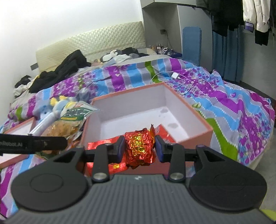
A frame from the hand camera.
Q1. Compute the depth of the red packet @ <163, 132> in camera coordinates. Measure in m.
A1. 0.37 meters.

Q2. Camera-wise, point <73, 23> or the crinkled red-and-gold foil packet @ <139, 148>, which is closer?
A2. The crinkled red-and-gold foil packet @ <139, 148>.

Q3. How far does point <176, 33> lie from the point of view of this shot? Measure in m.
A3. 1.72 meters.

